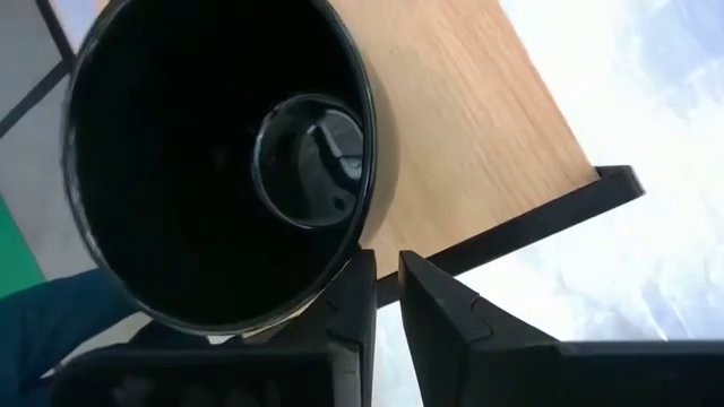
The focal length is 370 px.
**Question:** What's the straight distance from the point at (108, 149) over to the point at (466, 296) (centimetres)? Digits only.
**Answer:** 12.3

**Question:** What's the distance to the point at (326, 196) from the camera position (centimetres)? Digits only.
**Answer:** 18.2

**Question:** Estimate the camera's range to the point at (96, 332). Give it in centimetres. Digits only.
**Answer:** 74.3

